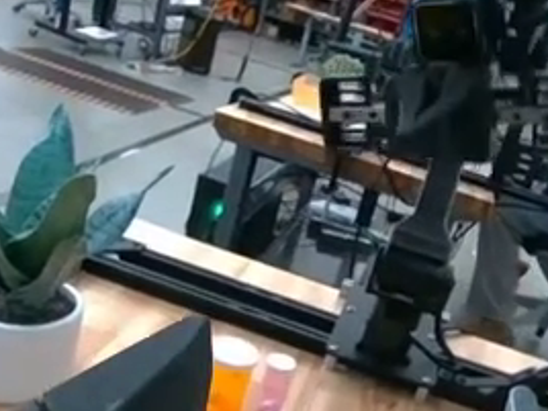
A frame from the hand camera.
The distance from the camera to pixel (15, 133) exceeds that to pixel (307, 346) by 10 feet.
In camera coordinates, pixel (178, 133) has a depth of 14 feet.
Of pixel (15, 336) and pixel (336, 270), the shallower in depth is pixel (15, 336).
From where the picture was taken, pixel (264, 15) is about 17 feet away.
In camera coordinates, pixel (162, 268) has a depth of 3 feet.
